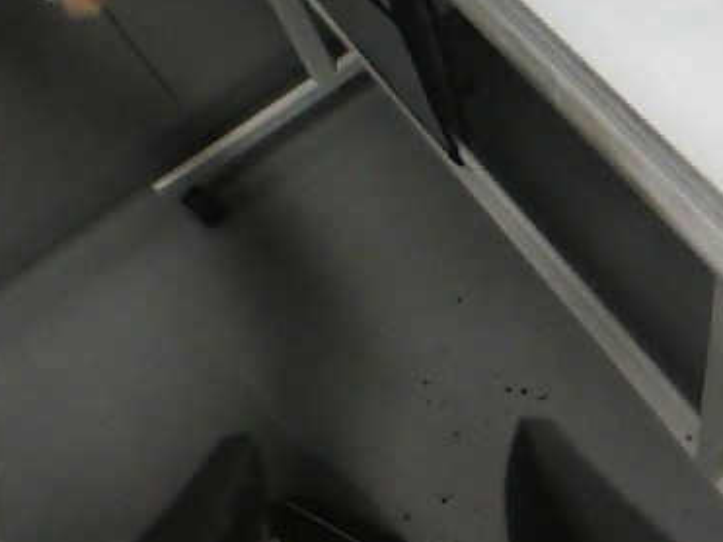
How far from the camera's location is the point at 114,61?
1.18m

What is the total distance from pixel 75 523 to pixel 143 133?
0.51 meters

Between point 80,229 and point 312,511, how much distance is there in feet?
1.90

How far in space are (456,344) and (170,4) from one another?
1.772ft

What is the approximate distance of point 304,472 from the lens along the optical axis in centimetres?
118.6

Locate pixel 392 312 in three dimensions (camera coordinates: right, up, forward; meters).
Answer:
(0.041, -0.054, 1.236)

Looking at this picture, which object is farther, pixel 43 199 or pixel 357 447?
pixel 43 199

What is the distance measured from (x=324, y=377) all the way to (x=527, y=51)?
0.93m

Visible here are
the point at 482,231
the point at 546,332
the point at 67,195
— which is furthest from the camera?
the point at 67,195

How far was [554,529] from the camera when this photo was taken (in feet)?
0.30

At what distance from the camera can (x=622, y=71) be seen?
12.04 inches

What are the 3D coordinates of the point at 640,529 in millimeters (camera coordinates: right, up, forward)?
(25, -23, 87)

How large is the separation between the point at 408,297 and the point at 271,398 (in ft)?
0.72

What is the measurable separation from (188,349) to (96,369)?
0.441ft

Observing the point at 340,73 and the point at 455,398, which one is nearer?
the point at 455,398

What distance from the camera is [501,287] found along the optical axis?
3.943 feet

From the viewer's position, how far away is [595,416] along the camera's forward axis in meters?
1.10

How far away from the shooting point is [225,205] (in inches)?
54.43

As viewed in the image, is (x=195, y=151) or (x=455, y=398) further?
(x=195, y=151)

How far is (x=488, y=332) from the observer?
1185 millimetres

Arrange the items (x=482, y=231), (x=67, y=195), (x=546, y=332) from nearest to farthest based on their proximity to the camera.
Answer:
(x=546, y=332), (x=482, y=231), (x=67, y=195)

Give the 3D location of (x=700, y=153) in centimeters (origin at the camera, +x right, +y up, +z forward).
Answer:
(10.4, 3.6, 28.9)

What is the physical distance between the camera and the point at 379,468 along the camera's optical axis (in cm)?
115.9
